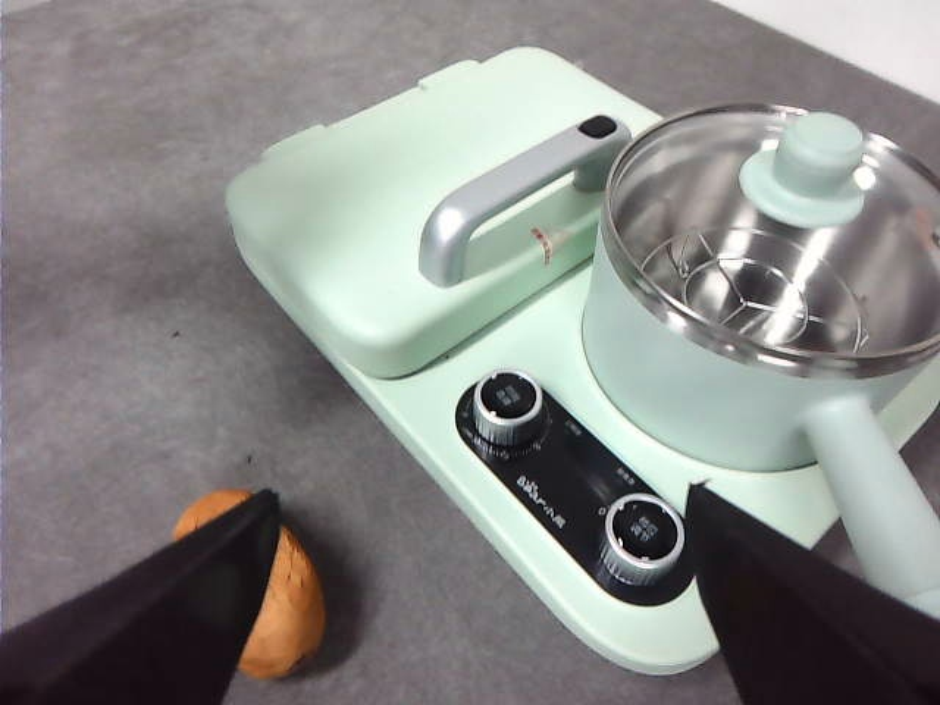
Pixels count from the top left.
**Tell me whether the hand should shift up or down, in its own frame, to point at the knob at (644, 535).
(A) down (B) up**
(A)

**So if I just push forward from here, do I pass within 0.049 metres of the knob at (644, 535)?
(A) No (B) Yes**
(A)

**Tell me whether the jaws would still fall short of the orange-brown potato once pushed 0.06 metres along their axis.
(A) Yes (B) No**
(A)

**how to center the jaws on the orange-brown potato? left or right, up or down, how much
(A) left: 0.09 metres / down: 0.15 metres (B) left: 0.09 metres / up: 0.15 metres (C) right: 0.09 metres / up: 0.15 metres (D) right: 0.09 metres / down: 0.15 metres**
(A)

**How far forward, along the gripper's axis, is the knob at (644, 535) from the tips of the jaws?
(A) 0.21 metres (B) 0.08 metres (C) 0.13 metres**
(C)

